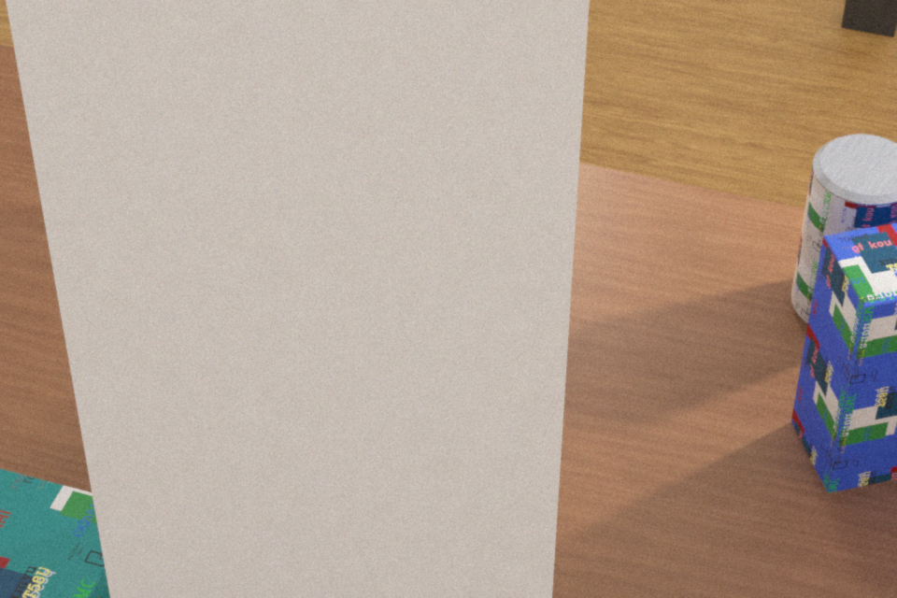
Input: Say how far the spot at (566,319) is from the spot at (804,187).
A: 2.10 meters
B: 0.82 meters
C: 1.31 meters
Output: A
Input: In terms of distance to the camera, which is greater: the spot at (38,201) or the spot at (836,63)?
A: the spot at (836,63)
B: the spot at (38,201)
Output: A
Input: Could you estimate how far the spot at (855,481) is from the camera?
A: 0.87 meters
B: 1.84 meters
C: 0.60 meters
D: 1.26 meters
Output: D
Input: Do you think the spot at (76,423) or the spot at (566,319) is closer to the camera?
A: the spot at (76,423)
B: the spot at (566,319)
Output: B
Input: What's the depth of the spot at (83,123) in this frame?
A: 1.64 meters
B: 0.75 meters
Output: B
